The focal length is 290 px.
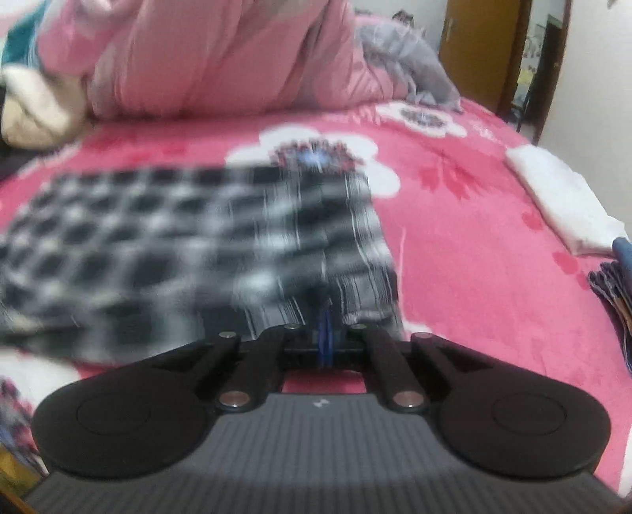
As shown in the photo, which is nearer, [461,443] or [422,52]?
[461,443]

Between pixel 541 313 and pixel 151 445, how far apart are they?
301 millimetres

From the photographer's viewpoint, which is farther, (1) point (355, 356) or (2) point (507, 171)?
(2) point (507, 171)

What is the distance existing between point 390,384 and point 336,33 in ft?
1.904

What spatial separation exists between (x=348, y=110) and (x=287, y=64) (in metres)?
0.206

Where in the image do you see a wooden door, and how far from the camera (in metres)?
[478, 51], 1.797 metres

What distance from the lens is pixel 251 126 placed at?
50.8 centimetres

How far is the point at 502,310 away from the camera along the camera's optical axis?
224 mm

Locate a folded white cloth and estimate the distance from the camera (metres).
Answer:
(561, 202), 0.366 metres

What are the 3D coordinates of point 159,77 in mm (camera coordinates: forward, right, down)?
(345, -252, -270)

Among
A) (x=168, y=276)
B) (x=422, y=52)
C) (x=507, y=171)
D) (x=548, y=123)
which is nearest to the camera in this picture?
(x=168, y=276)

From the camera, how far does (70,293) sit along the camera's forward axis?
0.179 meters

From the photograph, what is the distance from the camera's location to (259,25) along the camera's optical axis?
13.32 inches

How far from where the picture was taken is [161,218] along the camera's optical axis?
0.874 feet

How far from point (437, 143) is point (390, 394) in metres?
0.596

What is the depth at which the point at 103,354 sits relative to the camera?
0.474 feet

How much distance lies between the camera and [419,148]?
51.3 centimetres

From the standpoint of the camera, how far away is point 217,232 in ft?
0.832

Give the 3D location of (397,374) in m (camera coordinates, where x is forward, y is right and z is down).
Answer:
(0.068, 0.019, 0.030)
